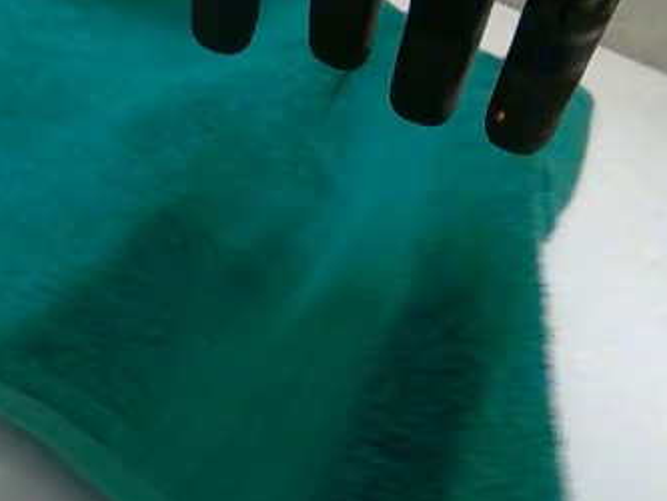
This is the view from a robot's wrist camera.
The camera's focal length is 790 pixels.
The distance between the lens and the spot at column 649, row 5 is 0.635 meters.
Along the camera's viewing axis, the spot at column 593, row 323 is 0.399 meters out.
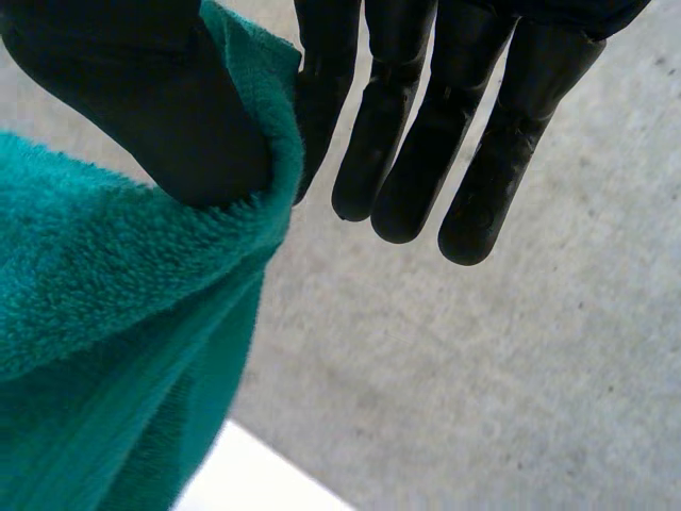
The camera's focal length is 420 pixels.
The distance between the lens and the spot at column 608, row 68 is 0.629 meters.
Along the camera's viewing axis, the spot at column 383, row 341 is 0.665 meters out.
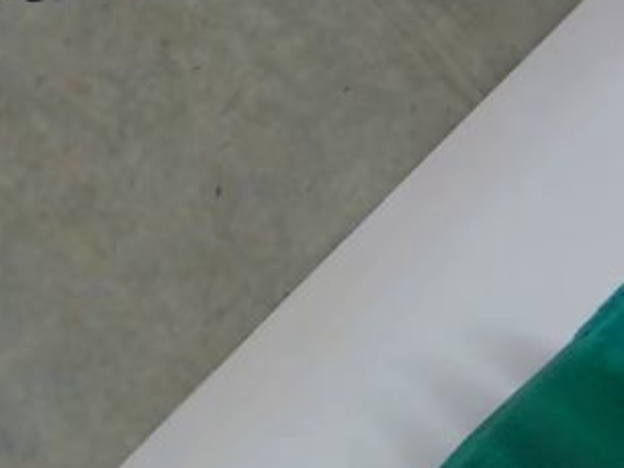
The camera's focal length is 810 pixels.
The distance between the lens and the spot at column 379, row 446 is 0.404 meters.
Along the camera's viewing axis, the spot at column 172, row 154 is 0.623 meters out.
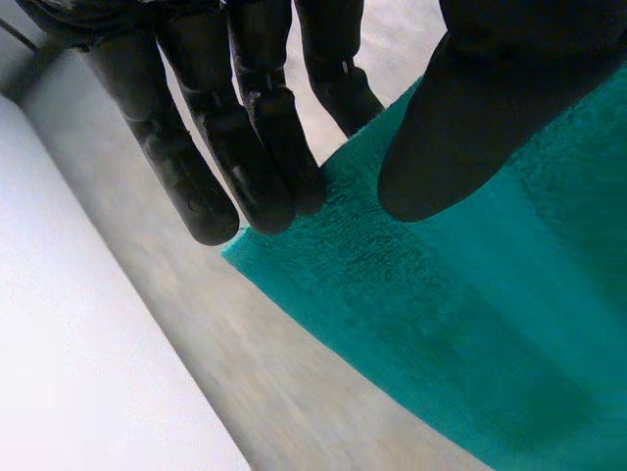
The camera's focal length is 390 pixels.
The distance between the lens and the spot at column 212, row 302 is 0.674 meters.
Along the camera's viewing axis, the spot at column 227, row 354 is 0.632 meters out.
